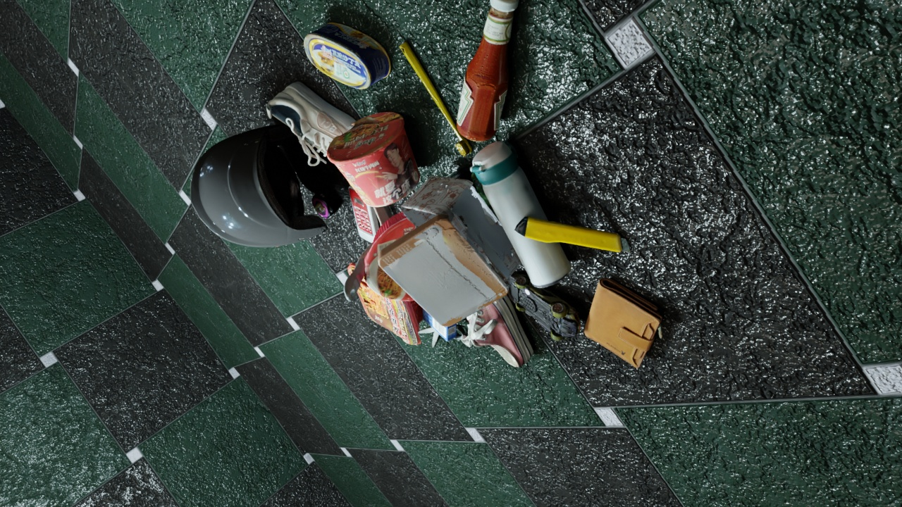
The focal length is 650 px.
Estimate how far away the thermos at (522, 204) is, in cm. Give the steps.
Edge pixels: (484, 147), (556, 282)
True span across the line of sight: about 22.6 cm
Span in pixels = sqrt((556 - 484)^2 + (282 - 147)^2) = 153 px
Distance from the camera = focal length * true span / span in pixels = 650 * 22.6 / 153 = 96.0 cm
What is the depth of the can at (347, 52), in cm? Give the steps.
Edge pixels: (306, 35), (387, 76)
True span across the line of sight: about 14.3 cm
Span in pixels = sqrt((387 - 306)^2 + (76 - 35)^2) = 91 px
Distance from the camera = focal length * true span / span in pixels = 650 * 14.3 / 91 = 102.1 cm
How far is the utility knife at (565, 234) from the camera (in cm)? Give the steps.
Edge pixels: (516, 225), (629, 247)
True span across the line of sight: about 16.2 cm
Span in pixels = sqrt((629 - 516)^2 + (247 - 225)^2) = 115 px
Distance from the camera = focal length * true span / span in pixels = 650 * 16.2 / 115 = 91.6 cm
